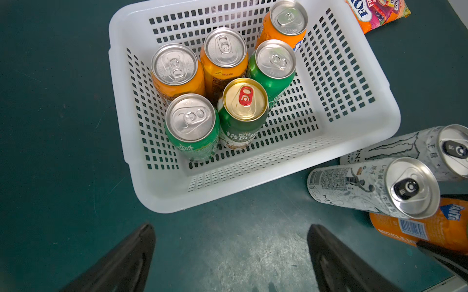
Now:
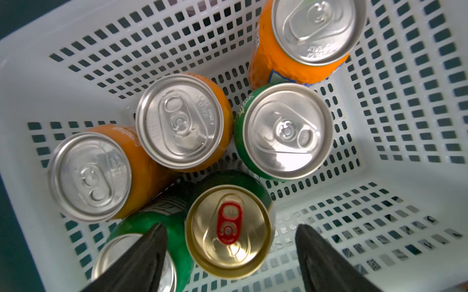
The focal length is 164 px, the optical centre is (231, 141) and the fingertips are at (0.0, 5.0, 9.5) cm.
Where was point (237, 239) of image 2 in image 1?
[249, 104]
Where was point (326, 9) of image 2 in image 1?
[292, 16]
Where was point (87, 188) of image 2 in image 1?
[172, 68]
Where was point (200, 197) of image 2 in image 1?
[232, 82]
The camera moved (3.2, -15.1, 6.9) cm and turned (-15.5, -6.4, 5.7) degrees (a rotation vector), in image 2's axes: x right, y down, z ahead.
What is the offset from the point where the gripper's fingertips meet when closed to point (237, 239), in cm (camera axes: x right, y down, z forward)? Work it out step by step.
Same point in image 1: (249, 104)
Lens distortion: small
Corrected for the turn = (249, 104) rotated by (15.5, 6.4, -5.7) degrees = (264, 49)
Parallax in y = 49 - 239 = -190 px
Pixels from centre = 49 - 141 = -92 px
Depth = (focal length * move down - pixels from centre * move ahead) / parallax = (164 * (-15.1) - (-92) * 6.9) / (-190) = (-2476.4 - (-634.8)) / (-190) = -1841.6 / (-190) = 9.7 cm
Right of the camera ~ 0.3 cm
Down from the camera ~ 5.5 cm
Offset = (right, down, depth) - fingertips = (0.3, 5.5, 9.7) - (0.0, 5.0, 9.5) = (0.3, 0.5, 0.2) cm
Between the fingers? yes
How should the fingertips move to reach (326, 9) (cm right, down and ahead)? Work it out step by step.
Same point in image 1: (292, 16)
Lens distortion: small, but non-square pixels can throw off triangulation
Depth by eye ~ 9.4 cm
Right of the camera ~ 5.5 cm
Down from the camera ~ -7.0 cm
Offset = (right, down, depth) - fingertips = (5.5, -7.0, 9.4) - (0.0, 5.0, 9.5) = (5.5, -12.0, -0.1) cm
Between the fingers? no
